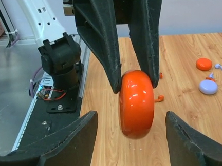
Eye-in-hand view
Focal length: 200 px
Prompt: Is the orange-red case at (136, 102) positioned less than 7 centimeters from the arm's fingertips? True or false?
Response: true

